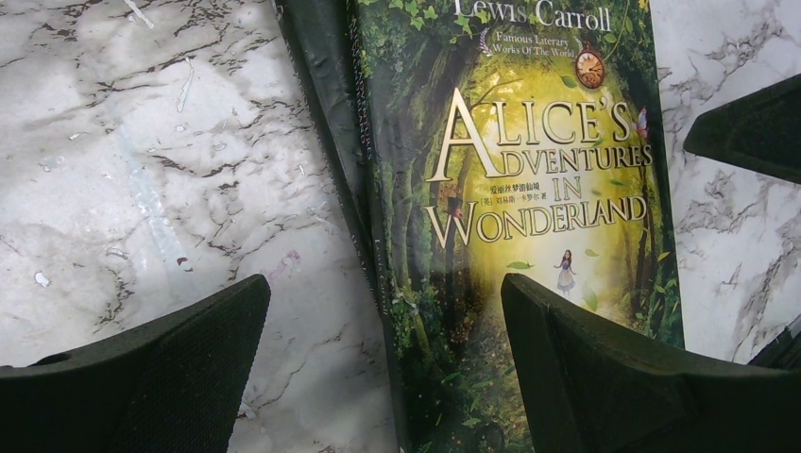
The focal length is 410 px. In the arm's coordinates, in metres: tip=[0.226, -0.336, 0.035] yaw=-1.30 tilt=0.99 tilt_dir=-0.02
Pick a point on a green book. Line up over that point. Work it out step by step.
Green book: at (513, 139)
Going straight down, the gripper lands at: (384, 282)
Offset right in the picture ≈ 0.052 m
Offset up in the picture ≈ 0.056 m
Picture right, in the arm's axes = (cos(yaw), sin(yaw)) = (cos(-1.30), sin(-1.30)) = (0.267, -0.964)
Picture up, in the arm's axes = (-sin(yaw), cos(yaw)) = (0.964, 0.267)
Move = offset right · picture right + offset up · picture up = 0.052 · (0.267, -0.964) + 0.056 · (0.964, 0.267) = (0.068, -0.035) m
Target = tip + move = (0.226, -0.336) + (0.068, -0.035) = (0.294, -0.371) m
Length of the move = √(0.068² + (-0.035)²) = 0.076 m
Lined up before moving (within 0.02 m)? 0.076 ≥ 0.02, so no
